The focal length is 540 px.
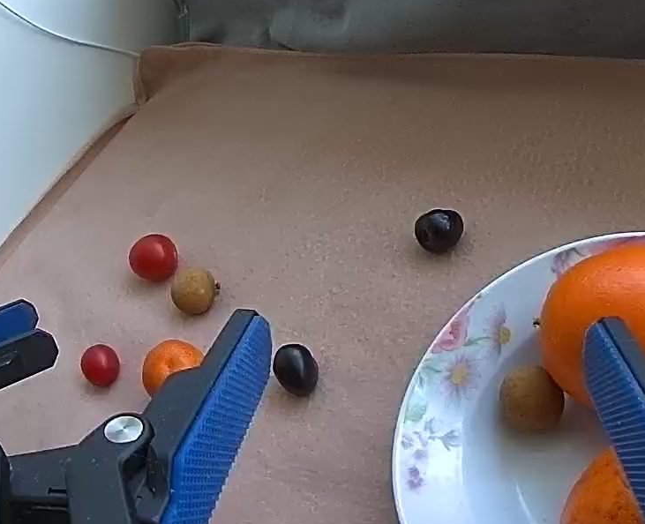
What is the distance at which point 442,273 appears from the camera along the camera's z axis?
0.275 meters

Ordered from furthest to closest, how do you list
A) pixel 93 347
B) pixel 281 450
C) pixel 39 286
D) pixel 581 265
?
pixel 39 286, pixel 93 347, pixel 281 450, pixel 581 265

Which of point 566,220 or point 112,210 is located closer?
point 566,220

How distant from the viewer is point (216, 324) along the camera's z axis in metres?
0.317

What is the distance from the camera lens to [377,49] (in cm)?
39.1

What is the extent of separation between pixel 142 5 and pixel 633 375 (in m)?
0.579

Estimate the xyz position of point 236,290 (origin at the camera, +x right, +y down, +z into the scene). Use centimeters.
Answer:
(-5.2, 1.8, 32.8)

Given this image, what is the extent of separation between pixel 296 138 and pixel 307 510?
267mm

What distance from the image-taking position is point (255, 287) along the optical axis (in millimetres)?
323

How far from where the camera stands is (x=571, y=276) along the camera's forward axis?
179 mm

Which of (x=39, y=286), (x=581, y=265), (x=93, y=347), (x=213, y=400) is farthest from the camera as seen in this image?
(x=39, y=286)

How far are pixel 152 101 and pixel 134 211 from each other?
17.0 centimetres

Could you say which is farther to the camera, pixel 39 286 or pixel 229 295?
pixel 39 286

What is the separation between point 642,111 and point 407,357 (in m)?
0.202

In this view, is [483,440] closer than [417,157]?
Yes

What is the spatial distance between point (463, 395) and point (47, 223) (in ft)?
1.391

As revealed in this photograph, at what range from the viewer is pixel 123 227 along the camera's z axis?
417 mm

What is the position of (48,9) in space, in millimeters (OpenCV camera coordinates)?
(-279, -227, 441)

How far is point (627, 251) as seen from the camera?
0.560 feet

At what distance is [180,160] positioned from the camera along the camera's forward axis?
0.446 m

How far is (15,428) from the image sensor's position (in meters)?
0.322

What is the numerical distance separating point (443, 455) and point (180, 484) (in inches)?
5.55

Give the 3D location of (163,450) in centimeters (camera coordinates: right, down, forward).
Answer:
(-2.5, 3.0, 8.0)
